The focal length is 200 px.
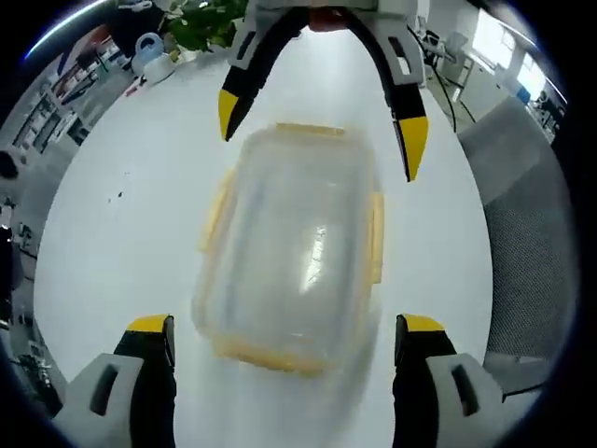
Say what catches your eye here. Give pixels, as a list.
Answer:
- clear plastic container (289, 238)
- grey mesh chair (527, 224)
- white table (121, 233)

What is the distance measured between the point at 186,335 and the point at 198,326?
0.021 metres

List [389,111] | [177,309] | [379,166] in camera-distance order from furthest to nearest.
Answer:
[389,111] > [379,166] > [177,309]

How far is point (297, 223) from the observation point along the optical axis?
0.202 meters

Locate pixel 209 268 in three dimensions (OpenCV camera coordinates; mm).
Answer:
(-87, 44, 189)

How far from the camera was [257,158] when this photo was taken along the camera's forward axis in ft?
0.780

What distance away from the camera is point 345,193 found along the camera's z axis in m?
0.212

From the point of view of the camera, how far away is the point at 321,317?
16.6 cm

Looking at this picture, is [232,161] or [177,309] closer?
[177,309]

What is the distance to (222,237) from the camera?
0.660 ft

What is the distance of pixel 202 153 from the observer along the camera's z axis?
0.251 m

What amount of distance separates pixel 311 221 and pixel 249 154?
0.122 meters

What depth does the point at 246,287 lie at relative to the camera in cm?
18.1

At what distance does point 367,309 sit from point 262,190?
166 mm

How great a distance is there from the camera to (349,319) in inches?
6.43

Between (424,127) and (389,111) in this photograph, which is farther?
(389,111)

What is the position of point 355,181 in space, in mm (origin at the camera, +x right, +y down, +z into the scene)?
(72, -51, 217)

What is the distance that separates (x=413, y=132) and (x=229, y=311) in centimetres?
21.3
